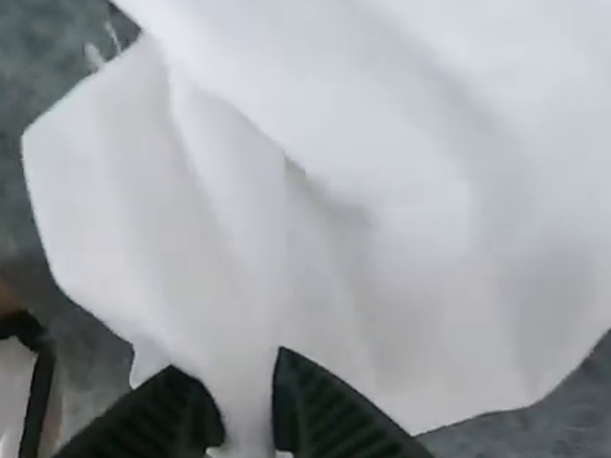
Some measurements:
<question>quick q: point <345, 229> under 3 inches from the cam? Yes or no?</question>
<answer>no</answer>
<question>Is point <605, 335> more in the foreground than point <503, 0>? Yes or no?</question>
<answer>no</answer>
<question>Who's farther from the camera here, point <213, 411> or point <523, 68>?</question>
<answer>That would be point <523, 68>.</answer>
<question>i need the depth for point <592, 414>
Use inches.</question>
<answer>Approximately 8.3 inches.</answer>
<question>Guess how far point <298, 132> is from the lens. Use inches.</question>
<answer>Its depth is about 6.2 inches.</answer>
